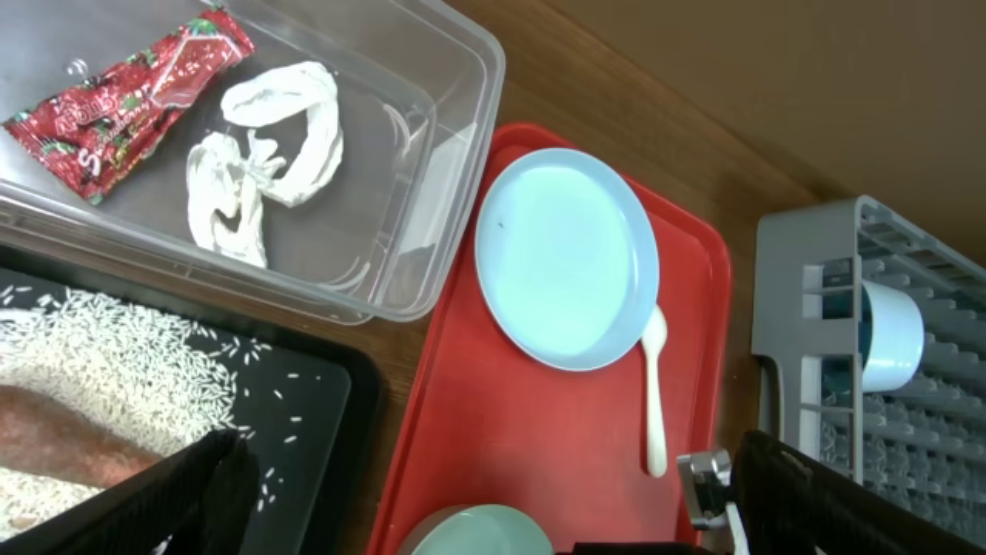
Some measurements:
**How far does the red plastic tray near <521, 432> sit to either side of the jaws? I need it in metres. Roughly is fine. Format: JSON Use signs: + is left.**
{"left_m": -0.02}

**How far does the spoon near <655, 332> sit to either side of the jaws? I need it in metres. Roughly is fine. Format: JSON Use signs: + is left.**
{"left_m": -0.15}

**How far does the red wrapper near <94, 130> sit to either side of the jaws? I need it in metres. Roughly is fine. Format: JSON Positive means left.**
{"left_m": 0.22}

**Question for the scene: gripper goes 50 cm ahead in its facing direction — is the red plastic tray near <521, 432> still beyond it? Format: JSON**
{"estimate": false}

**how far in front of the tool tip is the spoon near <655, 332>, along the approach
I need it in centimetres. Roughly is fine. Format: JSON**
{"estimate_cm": 32}

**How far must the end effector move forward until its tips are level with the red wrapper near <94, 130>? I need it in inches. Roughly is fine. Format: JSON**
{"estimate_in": 8}

